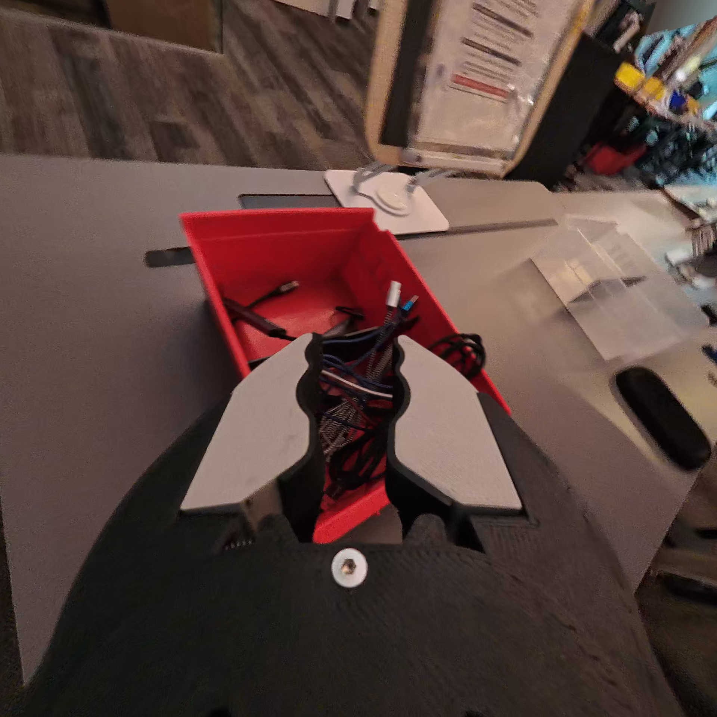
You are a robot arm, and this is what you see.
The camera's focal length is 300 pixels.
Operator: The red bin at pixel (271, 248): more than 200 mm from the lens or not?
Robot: yes
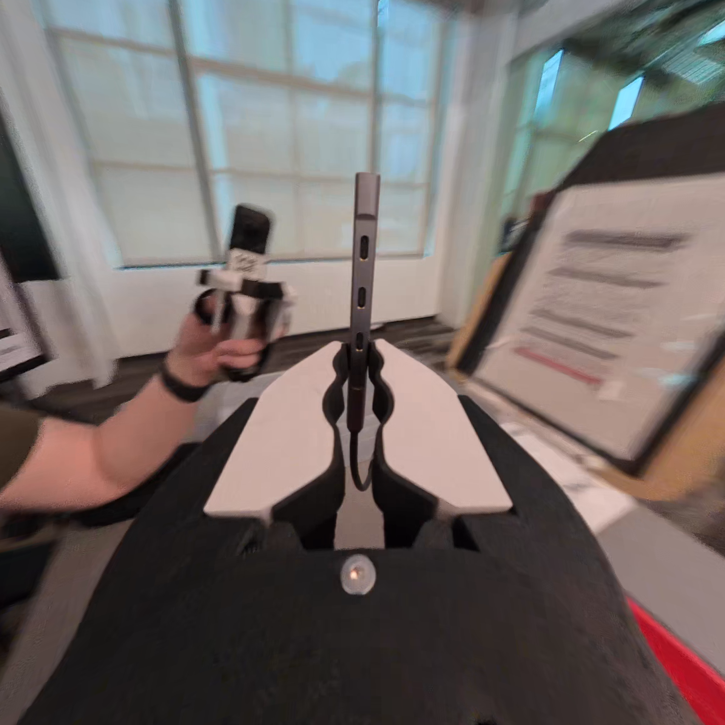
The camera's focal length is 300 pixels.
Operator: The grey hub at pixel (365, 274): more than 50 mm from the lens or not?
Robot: yes
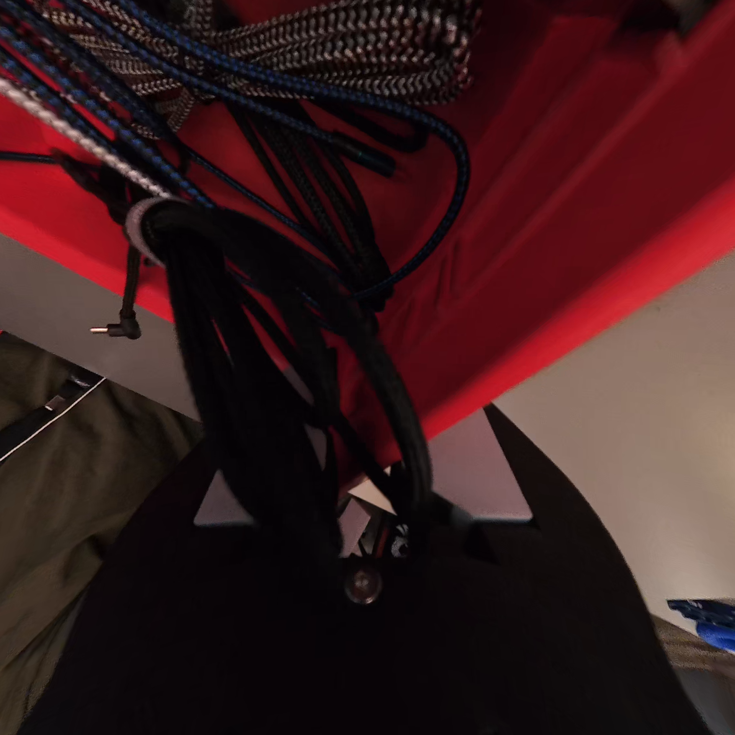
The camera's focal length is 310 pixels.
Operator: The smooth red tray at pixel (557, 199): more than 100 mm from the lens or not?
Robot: no
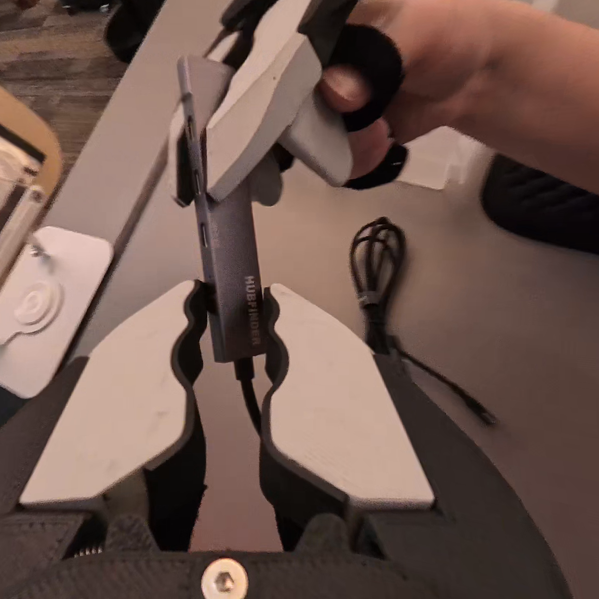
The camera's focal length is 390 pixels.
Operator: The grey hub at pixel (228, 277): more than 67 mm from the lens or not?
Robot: yes
